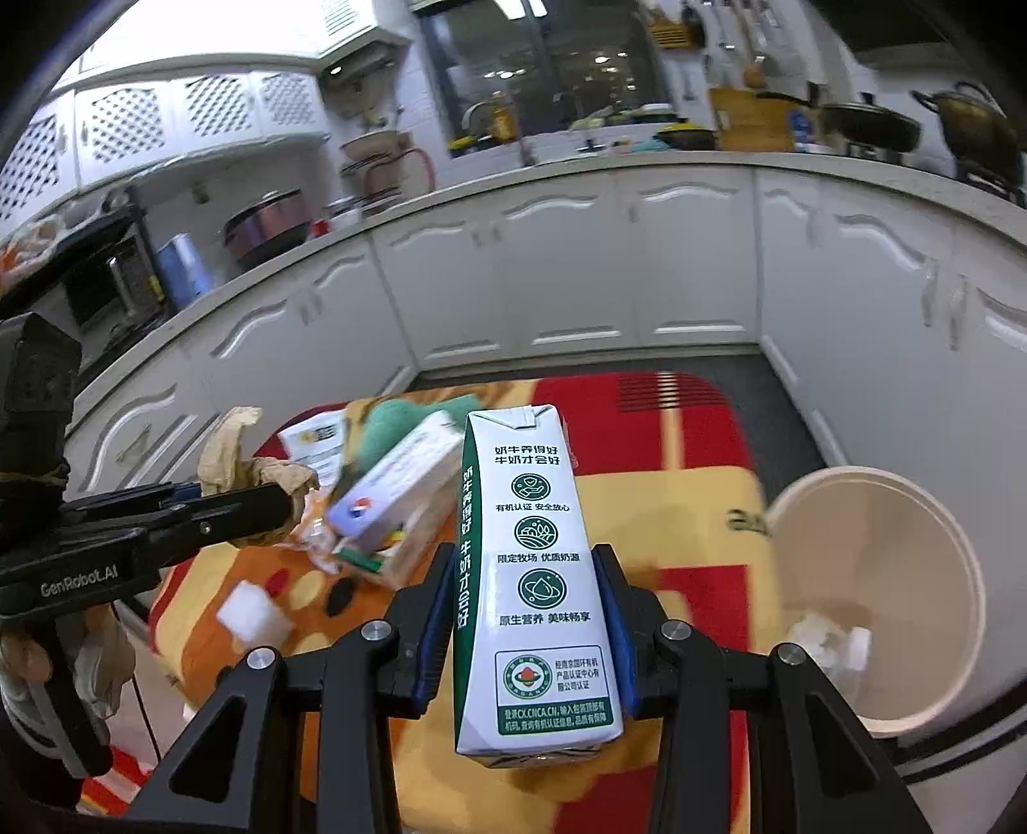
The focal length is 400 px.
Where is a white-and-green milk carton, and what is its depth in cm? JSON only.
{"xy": [533, 664], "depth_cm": 7.6}
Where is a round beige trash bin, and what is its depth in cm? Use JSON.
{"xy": [839, 562], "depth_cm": 34.5}
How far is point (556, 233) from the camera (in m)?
1.161
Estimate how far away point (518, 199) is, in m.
1.101
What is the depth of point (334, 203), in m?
1.368
